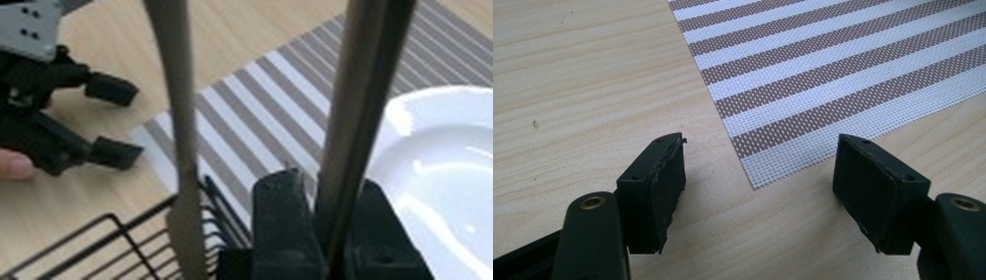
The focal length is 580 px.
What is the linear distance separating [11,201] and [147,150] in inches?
4.44

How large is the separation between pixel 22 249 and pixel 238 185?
0.168 metres

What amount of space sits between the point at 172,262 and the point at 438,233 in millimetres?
185

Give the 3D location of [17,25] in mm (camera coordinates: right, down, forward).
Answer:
(-145, -72, 375)

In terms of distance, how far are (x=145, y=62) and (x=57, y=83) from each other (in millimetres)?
95

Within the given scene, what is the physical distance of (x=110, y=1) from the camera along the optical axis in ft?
1.932

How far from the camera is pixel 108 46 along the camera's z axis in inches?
21.67

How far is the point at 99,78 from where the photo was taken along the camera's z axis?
18.67 inches

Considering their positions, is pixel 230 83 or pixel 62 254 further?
pixel 230 83

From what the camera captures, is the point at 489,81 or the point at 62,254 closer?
the point at 62,254

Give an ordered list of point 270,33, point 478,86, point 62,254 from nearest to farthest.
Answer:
point 62,254
point 478,86
point 270,33

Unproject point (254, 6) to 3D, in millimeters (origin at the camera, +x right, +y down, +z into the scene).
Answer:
(8, -126, 560)

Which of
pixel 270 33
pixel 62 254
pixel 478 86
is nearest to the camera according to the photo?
pixel 62 254

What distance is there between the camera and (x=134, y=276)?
0.407m

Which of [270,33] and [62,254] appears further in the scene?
[270,33]

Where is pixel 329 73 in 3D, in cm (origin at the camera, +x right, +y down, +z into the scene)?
(7.1, -5.6, 50.0)

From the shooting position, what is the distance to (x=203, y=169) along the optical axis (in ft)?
1.494

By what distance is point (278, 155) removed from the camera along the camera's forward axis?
0.455m

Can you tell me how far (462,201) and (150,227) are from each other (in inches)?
8.91

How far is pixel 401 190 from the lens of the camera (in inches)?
16.30

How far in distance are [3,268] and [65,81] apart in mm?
150

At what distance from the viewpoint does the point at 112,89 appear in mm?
482

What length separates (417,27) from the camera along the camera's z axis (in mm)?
521
